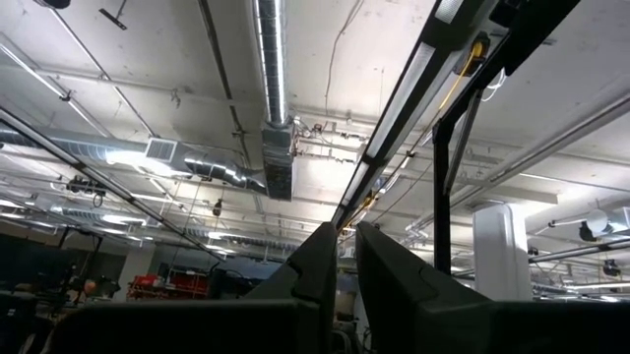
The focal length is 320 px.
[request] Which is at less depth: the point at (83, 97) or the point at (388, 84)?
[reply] point at (388, 84)
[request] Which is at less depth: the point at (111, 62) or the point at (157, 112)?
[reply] point at (111, 62)
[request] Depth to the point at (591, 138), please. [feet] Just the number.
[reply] 10
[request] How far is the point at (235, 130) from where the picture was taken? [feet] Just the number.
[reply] 12
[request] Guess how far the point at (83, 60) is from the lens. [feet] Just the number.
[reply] 9
